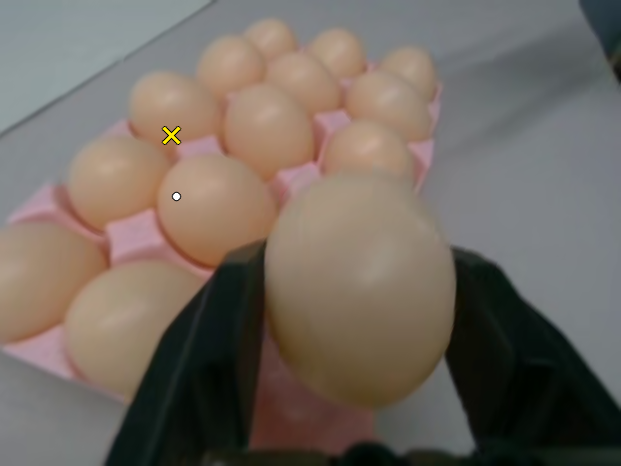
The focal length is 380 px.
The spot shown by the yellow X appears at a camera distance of 6.1 inches.
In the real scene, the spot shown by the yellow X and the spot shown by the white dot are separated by 2.0 inches, point to point.
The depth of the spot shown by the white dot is 4.6 inches.
